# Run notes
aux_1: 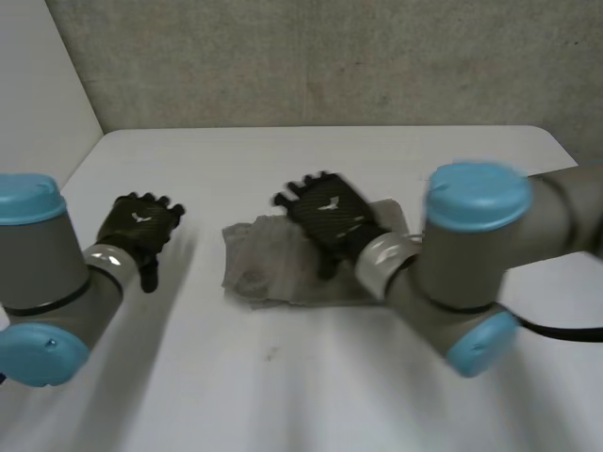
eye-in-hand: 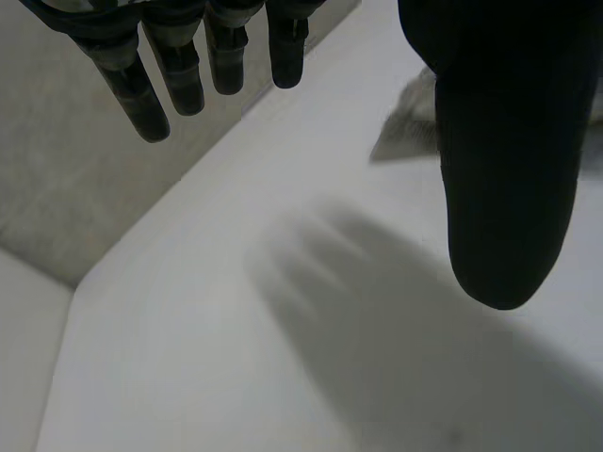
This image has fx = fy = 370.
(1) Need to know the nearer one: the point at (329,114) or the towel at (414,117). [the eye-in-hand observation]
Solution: the towel at (414,117)
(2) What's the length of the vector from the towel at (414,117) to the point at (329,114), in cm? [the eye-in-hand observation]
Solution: 14.4 centimeters
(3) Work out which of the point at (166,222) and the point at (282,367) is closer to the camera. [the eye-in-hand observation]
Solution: the point at (282,367)
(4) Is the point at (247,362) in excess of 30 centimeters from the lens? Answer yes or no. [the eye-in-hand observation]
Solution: no
